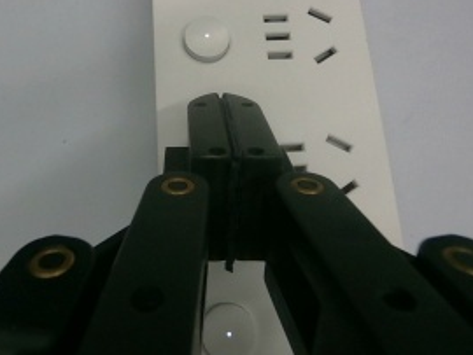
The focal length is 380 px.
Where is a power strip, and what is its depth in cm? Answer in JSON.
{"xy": [261, 30], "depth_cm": 12.3}
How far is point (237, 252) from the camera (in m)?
0.085
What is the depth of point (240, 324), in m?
0.087
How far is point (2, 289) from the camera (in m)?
0.055
